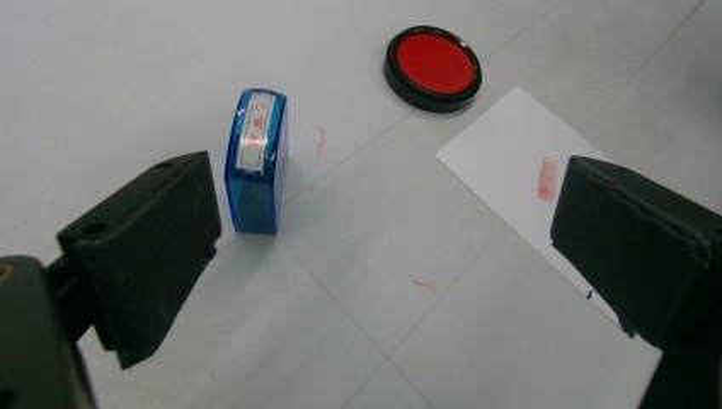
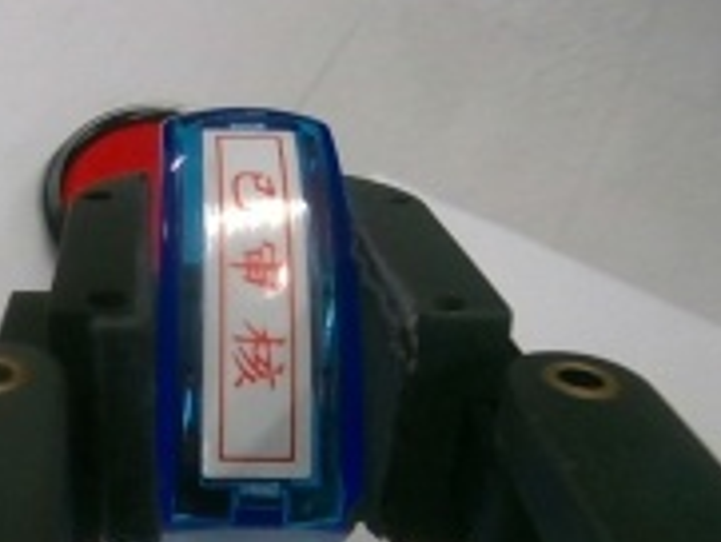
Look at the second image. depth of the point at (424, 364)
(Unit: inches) 3.4 inches.
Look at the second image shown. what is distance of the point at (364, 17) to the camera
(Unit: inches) 12.6 inches.
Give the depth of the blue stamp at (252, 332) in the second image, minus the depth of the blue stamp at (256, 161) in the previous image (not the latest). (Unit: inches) -2.4 inches.
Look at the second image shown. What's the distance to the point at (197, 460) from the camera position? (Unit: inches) 3.3 inches.
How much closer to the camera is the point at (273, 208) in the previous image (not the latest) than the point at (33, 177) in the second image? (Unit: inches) 3.3 inches.
